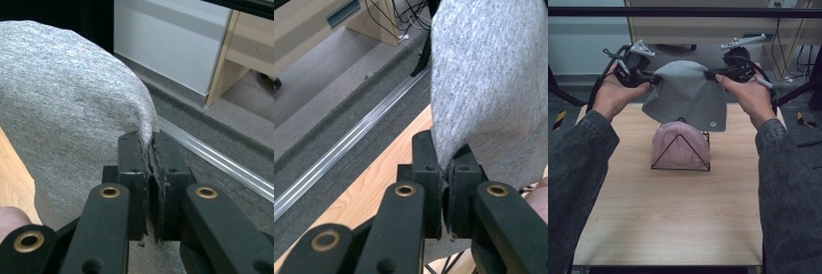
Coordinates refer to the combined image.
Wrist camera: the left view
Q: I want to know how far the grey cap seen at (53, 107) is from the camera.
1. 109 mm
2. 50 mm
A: 1
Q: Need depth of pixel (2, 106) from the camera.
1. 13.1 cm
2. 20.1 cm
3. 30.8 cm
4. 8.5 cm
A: 1
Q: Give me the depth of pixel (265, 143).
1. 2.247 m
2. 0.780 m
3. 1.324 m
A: 3
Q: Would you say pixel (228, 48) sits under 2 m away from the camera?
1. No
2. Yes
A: 2
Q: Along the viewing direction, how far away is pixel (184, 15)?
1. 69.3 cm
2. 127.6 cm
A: 2
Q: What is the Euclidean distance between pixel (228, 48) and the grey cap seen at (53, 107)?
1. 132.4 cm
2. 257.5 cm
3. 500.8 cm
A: 1
